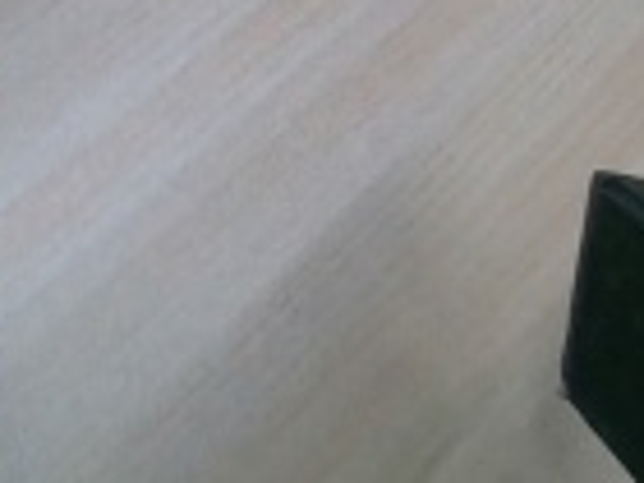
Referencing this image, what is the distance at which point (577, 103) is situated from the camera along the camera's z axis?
0.472 feet

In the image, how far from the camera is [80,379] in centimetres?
10.9

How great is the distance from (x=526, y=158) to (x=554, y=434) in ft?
0.116

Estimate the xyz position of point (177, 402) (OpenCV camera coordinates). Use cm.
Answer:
(-1.6, 1.8, 11.2)

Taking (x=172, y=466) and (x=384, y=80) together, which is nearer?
(x=172, y=466)

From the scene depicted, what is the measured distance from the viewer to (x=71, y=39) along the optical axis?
0.406 feet

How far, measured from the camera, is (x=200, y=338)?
0.379 ft

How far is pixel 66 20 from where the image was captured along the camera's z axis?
124 mm

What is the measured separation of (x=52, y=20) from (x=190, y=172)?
27 mm

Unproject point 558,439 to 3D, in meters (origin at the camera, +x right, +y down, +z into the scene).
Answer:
(0.026, 0.022, 0.125)

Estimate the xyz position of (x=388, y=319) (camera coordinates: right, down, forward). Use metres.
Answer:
(0.007, 0.009, 0.124)

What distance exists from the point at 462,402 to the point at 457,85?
1.68 inches

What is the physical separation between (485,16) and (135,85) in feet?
0.168

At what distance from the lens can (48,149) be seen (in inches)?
4.63

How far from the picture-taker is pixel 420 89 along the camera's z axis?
137 millimetres

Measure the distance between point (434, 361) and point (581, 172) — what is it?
0.114 ft

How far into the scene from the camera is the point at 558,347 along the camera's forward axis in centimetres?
13.0

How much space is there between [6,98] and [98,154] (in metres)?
0.013

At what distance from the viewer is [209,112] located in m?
0.126
